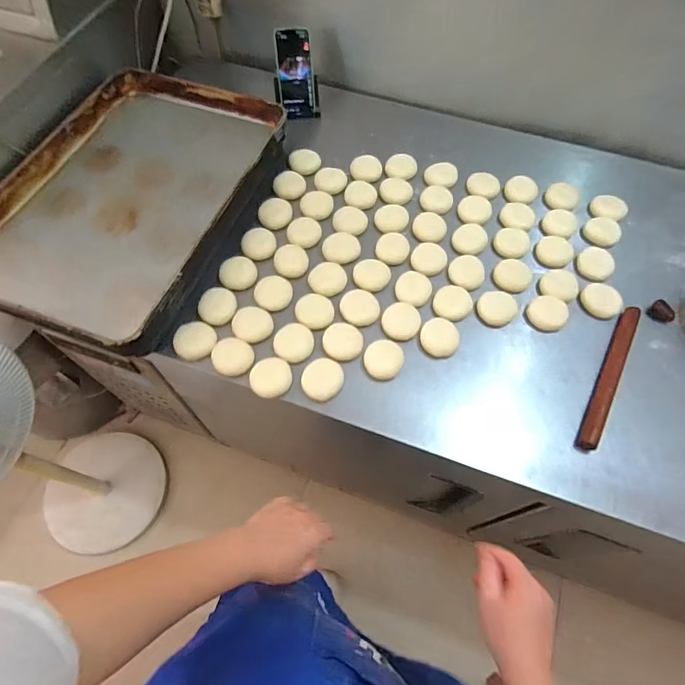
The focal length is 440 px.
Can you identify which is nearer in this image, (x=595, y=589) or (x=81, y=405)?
(x=595, y=589)

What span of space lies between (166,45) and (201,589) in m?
1.257

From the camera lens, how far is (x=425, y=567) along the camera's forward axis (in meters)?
1.249

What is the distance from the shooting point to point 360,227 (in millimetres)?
858

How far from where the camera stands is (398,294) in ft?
2.552

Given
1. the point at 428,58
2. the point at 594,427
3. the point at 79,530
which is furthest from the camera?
the point at 79,530

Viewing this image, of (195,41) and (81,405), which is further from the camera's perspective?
(81,405)

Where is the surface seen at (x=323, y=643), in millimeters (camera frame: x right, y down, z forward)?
(-18, 285, 417)

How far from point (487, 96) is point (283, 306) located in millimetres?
698

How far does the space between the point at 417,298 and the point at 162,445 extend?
42.08 inches

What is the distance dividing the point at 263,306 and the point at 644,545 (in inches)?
46.33

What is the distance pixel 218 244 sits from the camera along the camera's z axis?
80.8cm

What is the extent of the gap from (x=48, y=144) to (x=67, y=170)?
7.0 centimetres

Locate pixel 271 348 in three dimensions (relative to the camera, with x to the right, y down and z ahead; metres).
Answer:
(-0.118, 0.009, 0.736)

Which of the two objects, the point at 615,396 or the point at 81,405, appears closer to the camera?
the point at 615,396

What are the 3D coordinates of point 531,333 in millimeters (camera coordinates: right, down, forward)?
(329, -15, 769)

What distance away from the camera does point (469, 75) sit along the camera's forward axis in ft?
3.221

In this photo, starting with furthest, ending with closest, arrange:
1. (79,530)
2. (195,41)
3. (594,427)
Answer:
(79,530) → (195,41) → (594,427)

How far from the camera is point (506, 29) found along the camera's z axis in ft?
2.956

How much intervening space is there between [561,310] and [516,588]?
0.459 metres

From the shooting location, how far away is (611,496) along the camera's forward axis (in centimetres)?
63.8

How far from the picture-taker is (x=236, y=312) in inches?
29.97

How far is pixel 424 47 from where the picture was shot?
97.6 centimetres
